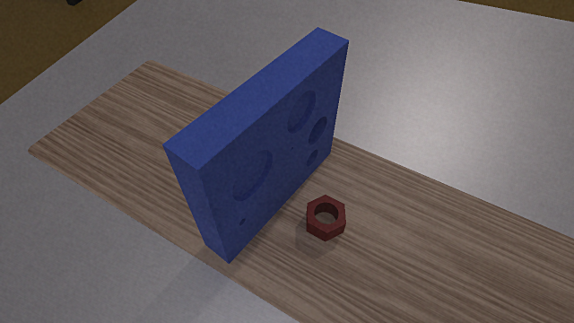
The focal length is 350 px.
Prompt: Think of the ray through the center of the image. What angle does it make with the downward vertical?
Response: 38°

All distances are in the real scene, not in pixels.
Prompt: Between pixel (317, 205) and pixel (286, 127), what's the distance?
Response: 105mm

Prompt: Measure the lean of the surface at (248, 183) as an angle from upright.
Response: 2°

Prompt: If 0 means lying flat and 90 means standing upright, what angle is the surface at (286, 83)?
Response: 0°

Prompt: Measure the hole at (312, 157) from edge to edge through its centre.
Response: 22mm

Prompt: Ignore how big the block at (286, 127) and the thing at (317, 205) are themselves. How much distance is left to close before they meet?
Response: 25mm

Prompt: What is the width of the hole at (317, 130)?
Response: 33mm

